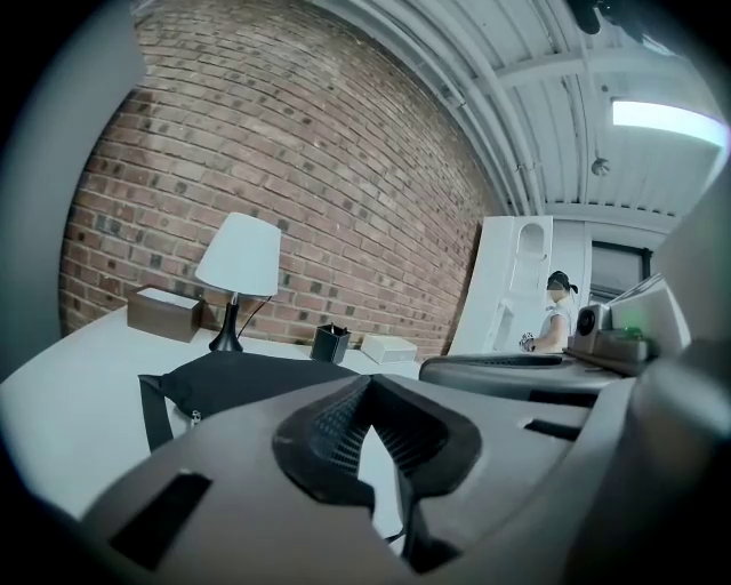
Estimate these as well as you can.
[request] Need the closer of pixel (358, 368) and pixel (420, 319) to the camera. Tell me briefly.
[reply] Pixel (358, 368).
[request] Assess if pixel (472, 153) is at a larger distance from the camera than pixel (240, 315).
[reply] Yes
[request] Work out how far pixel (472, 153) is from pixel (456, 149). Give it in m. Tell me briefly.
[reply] 0.327 m
